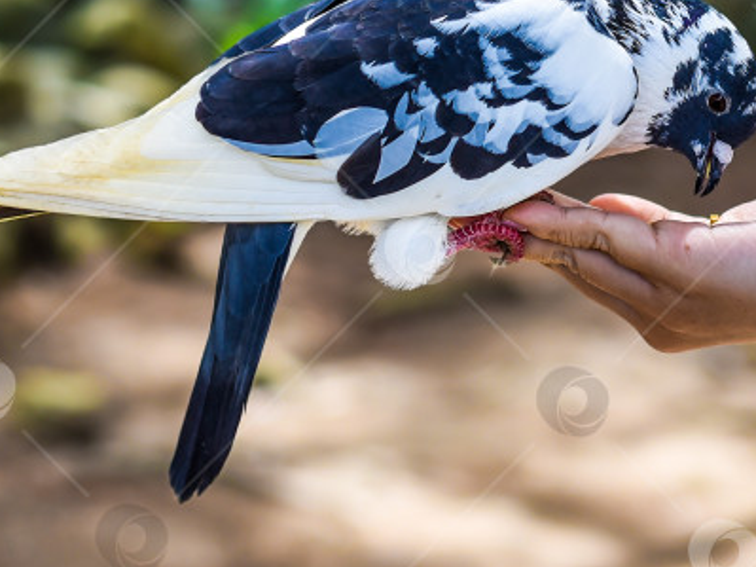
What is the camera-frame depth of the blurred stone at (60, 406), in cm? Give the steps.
Edge pixels: (12, 405), (109, 405)
True span across the view ≈ 28.2 cm
Span in the image = 109 − 12 = 97 px
Focal length ≈ 1480 px
Depth = focal length × true span / span in the image = 1480 × 28.2 / 97 = 430.3 cm
